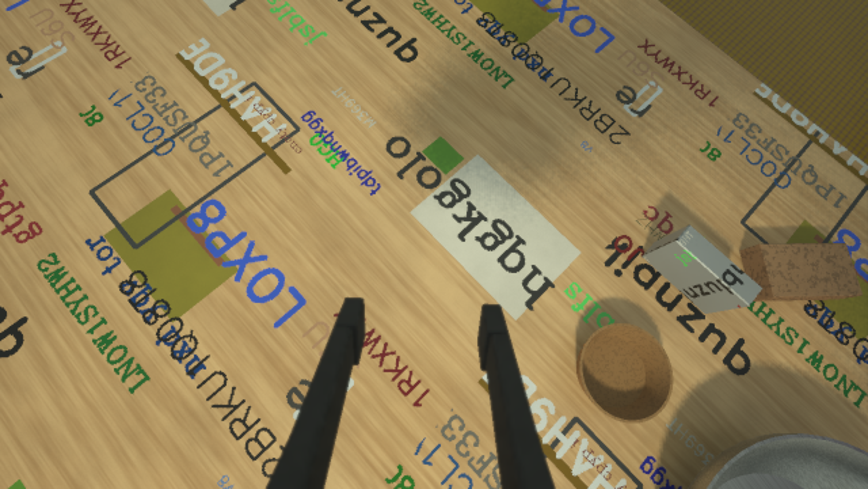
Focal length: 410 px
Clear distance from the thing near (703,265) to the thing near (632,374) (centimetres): 5.4
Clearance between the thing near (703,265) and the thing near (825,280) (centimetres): 2.7
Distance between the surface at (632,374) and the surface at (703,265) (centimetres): 9.0
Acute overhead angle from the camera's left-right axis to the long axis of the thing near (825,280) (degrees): 2
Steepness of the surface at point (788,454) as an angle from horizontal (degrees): 42
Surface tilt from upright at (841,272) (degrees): 90
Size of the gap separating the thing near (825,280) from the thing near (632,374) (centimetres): 9.8
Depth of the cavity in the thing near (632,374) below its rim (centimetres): 2.0
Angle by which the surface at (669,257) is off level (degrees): 90
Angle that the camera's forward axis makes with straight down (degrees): 17
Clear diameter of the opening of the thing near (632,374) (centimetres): 6.0
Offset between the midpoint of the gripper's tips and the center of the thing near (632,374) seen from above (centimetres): 14.4
